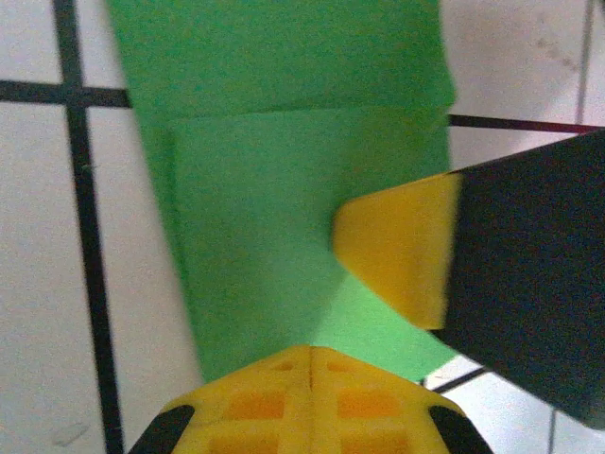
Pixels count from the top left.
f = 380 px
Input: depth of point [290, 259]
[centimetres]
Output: 10.2
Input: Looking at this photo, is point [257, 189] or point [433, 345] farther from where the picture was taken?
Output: point [433, 345]
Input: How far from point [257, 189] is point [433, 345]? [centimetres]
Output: 8.9
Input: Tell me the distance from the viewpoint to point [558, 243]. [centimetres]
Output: 6.7
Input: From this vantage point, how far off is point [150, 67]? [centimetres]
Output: 7.9
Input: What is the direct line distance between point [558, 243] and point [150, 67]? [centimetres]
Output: 8.8
